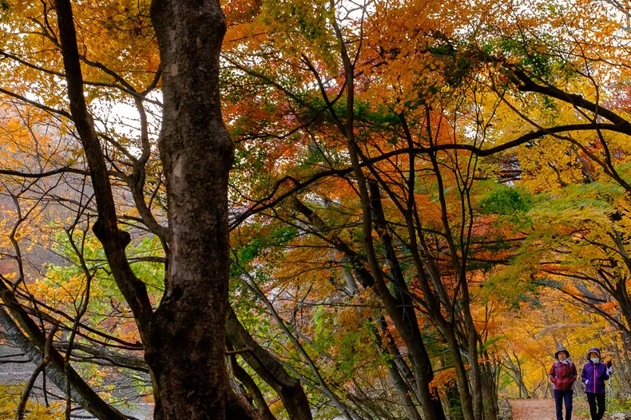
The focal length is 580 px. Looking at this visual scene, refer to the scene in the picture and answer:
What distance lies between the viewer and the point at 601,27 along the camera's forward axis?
19.1 ft

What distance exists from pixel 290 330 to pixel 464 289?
2984 millimetres

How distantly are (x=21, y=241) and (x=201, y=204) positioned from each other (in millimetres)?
9011

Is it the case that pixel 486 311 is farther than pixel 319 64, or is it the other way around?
pixel 486 311

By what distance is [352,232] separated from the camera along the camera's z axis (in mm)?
8791

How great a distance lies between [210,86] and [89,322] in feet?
42.1

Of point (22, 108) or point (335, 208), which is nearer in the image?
point (22, 108)

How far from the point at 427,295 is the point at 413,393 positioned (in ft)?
18.3

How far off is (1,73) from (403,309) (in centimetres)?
614

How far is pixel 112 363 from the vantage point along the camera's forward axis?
4.68 meters

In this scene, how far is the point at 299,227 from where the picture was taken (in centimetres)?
724

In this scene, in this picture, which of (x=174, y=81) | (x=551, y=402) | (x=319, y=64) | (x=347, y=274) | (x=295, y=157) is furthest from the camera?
(x=551, y=402)

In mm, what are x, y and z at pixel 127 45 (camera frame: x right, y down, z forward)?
(-1685, -1501, 5465)

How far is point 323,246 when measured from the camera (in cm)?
802

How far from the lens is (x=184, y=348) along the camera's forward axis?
227cm

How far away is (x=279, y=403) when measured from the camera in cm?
1010

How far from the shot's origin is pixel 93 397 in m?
4.17

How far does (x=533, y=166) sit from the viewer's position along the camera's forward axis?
10.2m

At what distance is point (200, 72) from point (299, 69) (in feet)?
14.3

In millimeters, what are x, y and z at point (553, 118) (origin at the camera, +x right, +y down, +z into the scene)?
(3596, -1381, 8369)

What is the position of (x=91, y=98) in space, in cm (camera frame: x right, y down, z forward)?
(-211, -107, 579)

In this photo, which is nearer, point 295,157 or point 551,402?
point 295,157

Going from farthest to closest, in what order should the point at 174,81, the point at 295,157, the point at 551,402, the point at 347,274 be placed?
1. the point at 551,402
2. the point at 347,274
3. the point at 295,157
4. the point at 174,81
